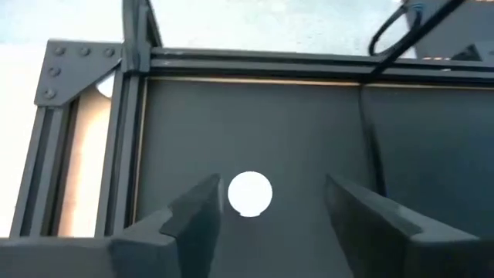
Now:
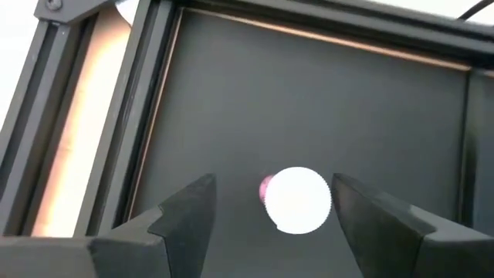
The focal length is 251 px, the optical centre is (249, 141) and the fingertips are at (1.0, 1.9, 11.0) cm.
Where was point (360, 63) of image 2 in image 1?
[282, 95]
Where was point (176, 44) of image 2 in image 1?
[147, 105]
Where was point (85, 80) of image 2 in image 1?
[80, 145]
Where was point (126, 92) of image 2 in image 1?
[115, 147]
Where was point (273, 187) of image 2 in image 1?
[232, 187]
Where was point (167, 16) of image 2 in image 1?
[137, 86]
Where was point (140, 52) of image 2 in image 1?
[121, 116]
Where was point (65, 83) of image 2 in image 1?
[63, 150]
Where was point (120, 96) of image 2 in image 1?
[111, 150]
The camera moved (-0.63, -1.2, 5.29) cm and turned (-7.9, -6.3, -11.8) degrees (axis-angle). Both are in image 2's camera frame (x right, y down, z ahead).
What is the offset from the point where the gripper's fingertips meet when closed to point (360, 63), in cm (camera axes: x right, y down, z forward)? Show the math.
Same point in image 1: (282, 95)
Lens distortion: small
With the camera's turn undone = (282, 95) rotated by (7.9, 6.3, 11.8) degrees = (325, 68)
Disparity in x = 325 − 360 = -35 px
Pixels from centre = 325 − 249 = 76 px
Depth = (focal length × move right − pixels from centre × move ahead) ÷ disparity = (251 × (-0.63) − 76 × 5.29) ÷ (-35) = (-158.13 − 402.04) ÷ (-35) = -560.17 ÷ (-35) = 16.0 cm
Right of the camera = (x − centre x) × depth ÷ focal length = (360 − 249) × 16.0 ÷ 251 = 7.1 cm
Down from the camera = (y − centre y) × depth ÷ focal length = (63 − 141) × 16.0 ÷ 251 = -5.0 cm
From the fingertips = (right, down, depth) − fingertips = (7.1, -5.0, 16.0) − (1.0, 1.9, 11.0) = (6.1, -6.9, 5.0) cm
Between the fingers? no
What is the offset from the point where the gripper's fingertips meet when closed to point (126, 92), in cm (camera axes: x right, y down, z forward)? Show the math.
Same point in image 1: (115, 147)
Lens distortion: small
With the camera's turn undone = (115, 147) rotated by (7.9, 6.3, 11.8) degrees = (152, 89)
Disparity in x = 152 − 126 = 26 px
Pixels from centre = 152 − 249 = -97 px
Depth = (focal length × move right − pixels from centre × move ahead) ÷ disparity = (251 × (-0.63) − (-97) × 5.29) ÷ 26 = (-158.13 − (-513.13)) ÷ 26 = 355 ÷ 26 = 13.7 cm
Right of the camera = (x − centre x) × depth ÷ focal length = (126 − 249) × 13.7 ÷ 251 = -6.7 cm
Down from the camera = (y − centre y) × depth ÷ focal length = (92 − 141) × 13.7 ÷ 251 = -2.7 cm
From the fingertips = (right, down, depth) − fingertips = (-6.7, -2.7, 13.7) − (1.0, 1.9, 11.0) = (-7.7, -4.6, 2.7) cm
Between the fingers? no
